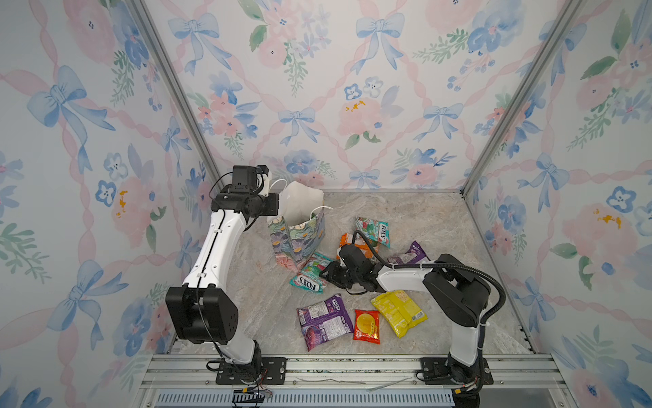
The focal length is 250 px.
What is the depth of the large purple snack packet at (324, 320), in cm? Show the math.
Edge pixels: (318, 302), (331, 339)
Real size ≈ 12.2 cm
Apparent size = √((331 − 318)² + (339 − 302)²) = 39 px
Depth = focal length × real size / apparent size = 250 × 12.2 / 39 = 78.2 cm
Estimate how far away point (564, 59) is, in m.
0.75
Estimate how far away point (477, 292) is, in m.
0.52
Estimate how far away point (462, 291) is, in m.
0.52
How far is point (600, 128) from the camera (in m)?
0.64
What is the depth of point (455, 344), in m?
0.62
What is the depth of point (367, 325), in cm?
83.0
